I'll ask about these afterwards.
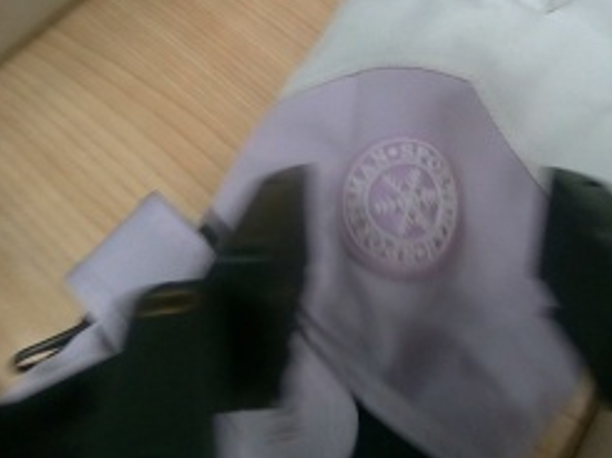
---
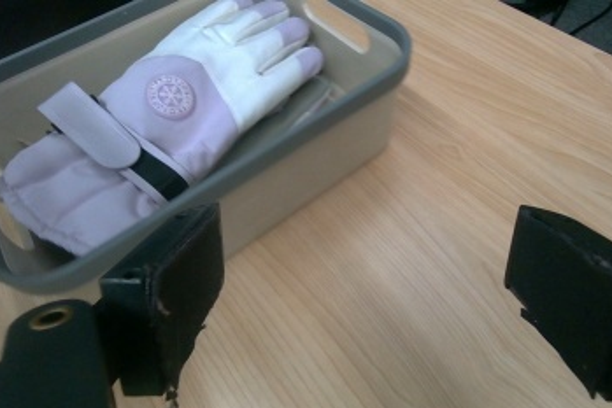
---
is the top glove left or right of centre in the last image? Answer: Left.
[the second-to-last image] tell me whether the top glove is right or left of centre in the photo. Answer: Right.
